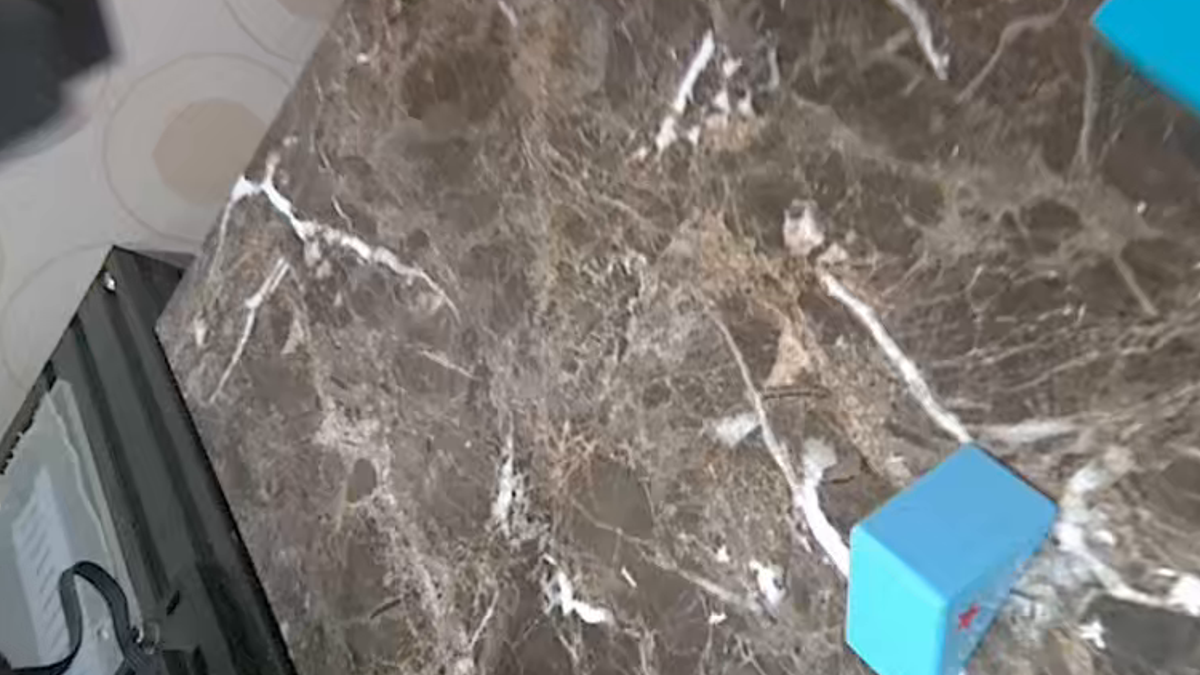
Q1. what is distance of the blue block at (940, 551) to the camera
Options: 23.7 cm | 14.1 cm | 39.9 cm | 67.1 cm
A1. 23.7 cm

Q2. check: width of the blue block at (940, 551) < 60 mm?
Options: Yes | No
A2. Yes

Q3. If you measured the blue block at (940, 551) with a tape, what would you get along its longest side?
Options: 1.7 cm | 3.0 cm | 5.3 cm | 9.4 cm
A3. 5.3 cm

